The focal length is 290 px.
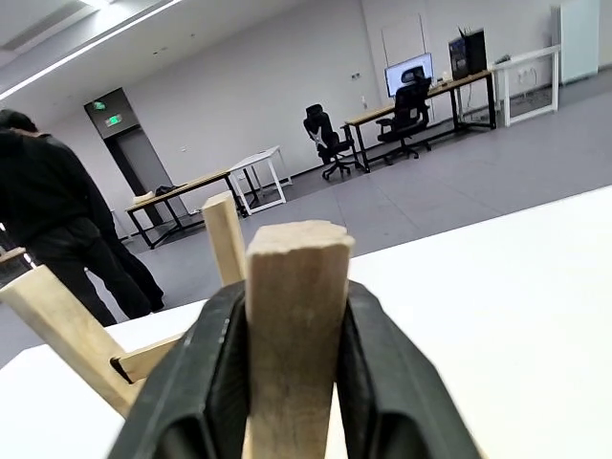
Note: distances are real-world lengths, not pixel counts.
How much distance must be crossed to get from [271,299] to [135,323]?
59.9cm

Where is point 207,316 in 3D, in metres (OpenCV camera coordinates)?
(-0.024, 0.017, 0.072)

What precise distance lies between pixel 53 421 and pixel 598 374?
0.605m

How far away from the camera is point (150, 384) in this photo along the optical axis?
0.057m

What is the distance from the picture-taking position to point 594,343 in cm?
23.6

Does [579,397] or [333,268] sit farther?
[579,397]

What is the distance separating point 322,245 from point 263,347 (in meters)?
0.030

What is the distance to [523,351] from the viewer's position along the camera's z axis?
0.252 meters

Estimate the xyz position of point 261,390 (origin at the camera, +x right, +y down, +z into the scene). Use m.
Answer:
(-0.011, 0.037, 0.076)

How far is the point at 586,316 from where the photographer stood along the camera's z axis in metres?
0.258

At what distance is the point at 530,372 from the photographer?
23.6cm

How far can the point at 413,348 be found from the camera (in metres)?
0.062

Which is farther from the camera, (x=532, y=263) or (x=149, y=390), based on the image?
(x=532, y=263)

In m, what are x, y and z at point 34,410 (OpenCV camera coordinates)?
(-0.399, 0.239, 0.419)

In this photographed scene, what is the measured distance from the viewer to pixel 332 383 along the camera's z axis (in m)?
0.076

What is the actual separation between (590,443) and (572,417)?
1.9cm

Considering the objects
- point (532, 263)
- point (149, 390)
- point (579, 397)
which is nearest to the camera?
point (149, 390)

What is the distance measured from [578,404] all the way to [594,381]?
0.026m

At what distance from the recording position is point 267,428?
8.0cm

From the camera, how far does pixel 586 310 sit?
26.3cm

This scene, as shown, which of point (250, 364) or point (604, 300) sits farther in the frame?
point (604, 300)

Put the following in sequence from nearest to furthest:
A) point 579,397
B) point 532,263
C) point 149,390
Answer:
point 149,390, point 579,397, point 532,263
